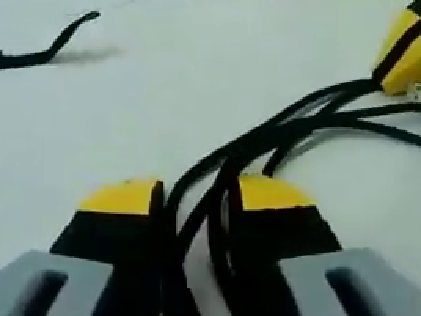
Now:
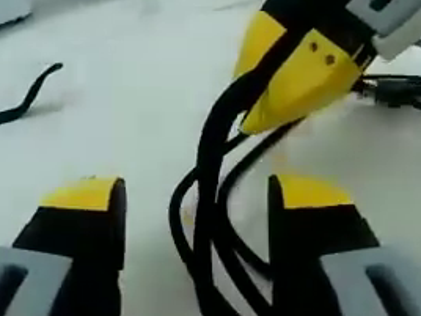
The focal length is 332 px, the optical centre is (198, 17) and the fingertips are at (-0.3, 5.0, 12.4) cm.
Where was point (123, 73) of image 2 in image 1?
[163, 33]
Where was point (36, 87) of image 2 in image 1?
[67, 34]
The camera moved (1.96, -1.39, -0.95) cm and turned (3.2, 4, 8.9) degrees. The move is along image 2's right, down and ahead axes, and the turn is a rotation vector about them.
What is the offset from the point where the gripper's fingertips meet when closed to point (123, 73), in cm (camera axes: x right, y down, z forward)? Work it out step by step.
Match in image 1: (163, 33)
Lens distortion: too large to triangulate
Depth by eye ≈ 28.2 cm
Right of the camera ≈ -6.6 cm
Down from the camera ≈ 4.9 cm
From the fingertips = (right, down, depth) − fingertips = (-6.6, 4.9, 28.2) − (-0.3, 5.0, 12.4) = (-6.3, -0.1, 15.8) cm
If I closed now, would that point be between the fingertips? no
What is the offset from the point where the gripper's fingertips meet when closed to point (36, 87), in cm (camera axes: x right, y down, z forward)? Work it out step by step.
Match in image 1: (67, 34)
Lens distortion: too large to triangulate
Depth by eye ≈ 24.0 cm
Right of the camera ≈ -13.0 cm
Down from the camera ≈ 5.6 cm
From the fingertips = (right, down, depth) − fingertips = (-13.0, 5.6, 24.0) − (-0.3, 5.0, 12.4) = (-12.7, 0.6, 11.6) cm
If I closed now, would that point be between the fingertips? no
